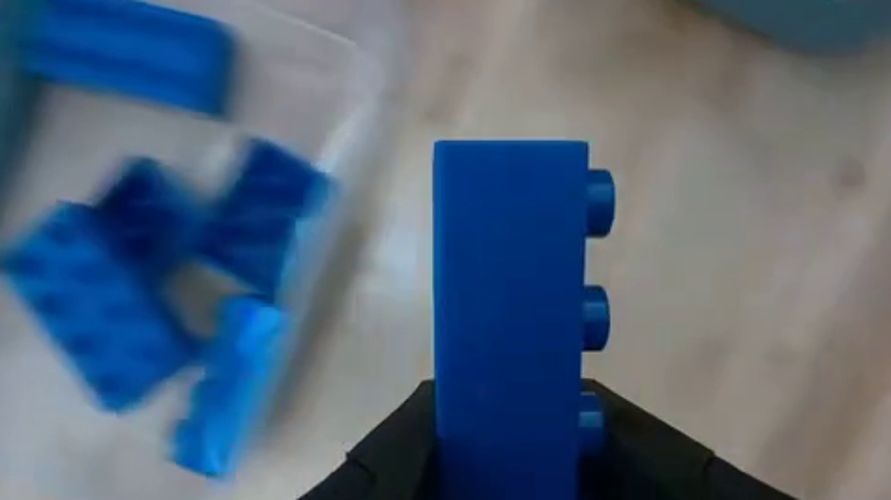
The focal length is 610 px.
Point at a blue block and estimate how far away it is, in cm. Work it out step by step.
Position in the image: (105, 319)
Edge pixels: (36, 228), (157, 384)
Size in the image = √((157 − 36)² + (384 − 228)²) = 197 px
Real size ≈ 6.2 cm
Depth = focal length × real size / size in the image = 610 × 6.2 / 197 = 19.2 cm
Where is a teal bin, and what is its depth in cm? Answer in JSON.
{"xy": [817, 17], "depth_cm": 19.5}
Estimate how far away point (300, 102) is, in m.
0.232
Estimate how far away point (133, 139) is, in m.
0.233
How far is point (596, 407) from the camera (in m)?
0.089
